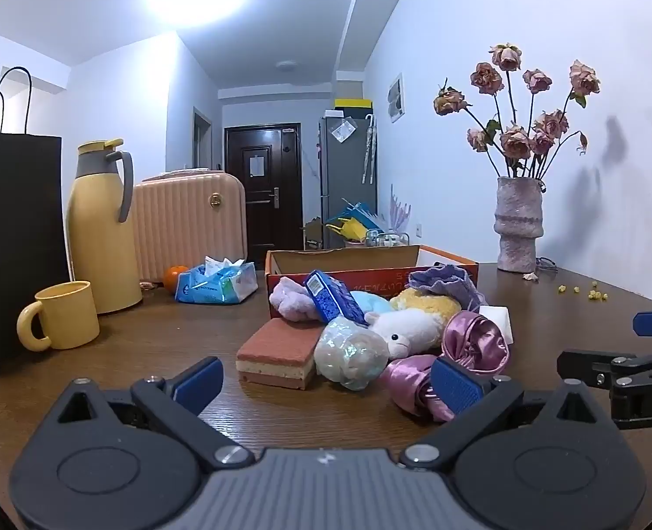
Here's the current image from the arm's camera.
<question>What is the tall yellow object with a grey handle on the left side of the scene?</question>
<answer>It is a jug-shaped pitcher or thermal flask.</answer>
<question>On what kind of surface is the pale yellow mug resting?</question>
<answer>The mug is resting on a dark brown tabletop.</answer>
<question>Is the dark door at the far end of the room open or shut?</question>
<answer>Shut</answer>
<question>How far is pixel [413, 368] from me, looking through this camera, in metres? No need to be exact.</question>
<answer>0.2 metres</answer>
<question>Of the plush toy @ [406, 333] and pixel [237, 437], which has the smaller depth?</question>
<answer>pixel [237, 437]</answer>
